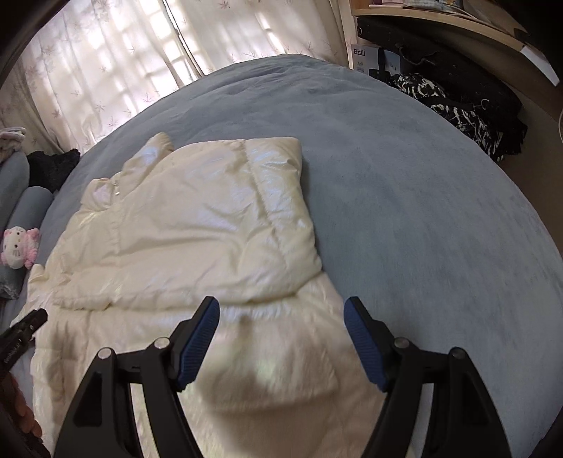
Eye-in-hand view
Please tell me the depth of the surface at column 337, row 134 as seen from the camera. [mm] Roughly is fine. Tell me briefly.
Estimated at 282 millimeters.

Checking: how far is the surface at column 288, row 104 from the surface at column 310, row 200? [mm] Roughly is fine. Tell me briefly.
Around 282 millimeters.

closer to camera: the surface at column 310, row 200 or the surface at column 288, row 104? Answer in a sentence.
The surface at column 310, row 200 is nearer the lens.

